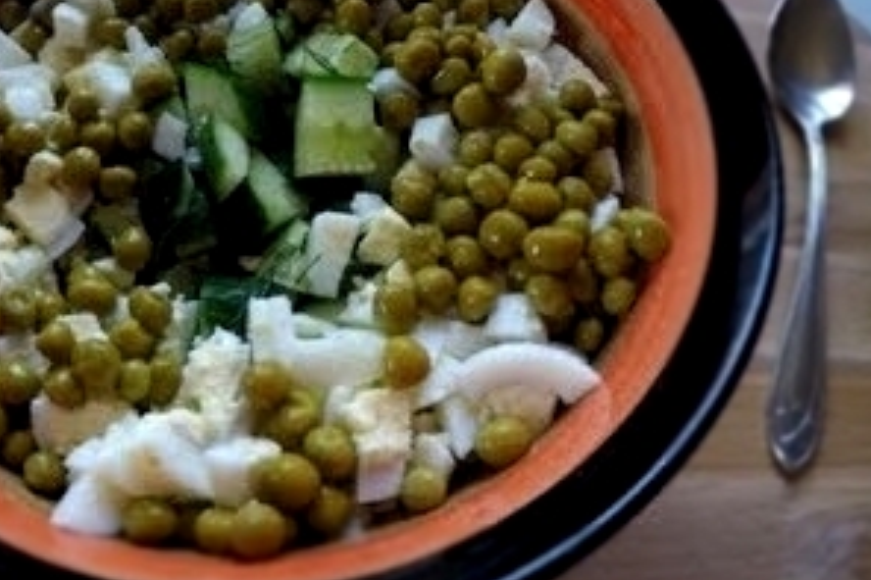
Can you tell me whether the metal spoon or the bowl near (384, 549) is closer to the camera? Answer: The bowl.
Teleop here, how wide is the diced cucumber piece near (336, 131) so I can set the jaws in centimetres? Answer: 1.7 centimeters.
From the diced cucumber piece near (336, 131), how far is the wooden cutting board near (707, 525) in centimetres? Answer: 12.7 centimeters.
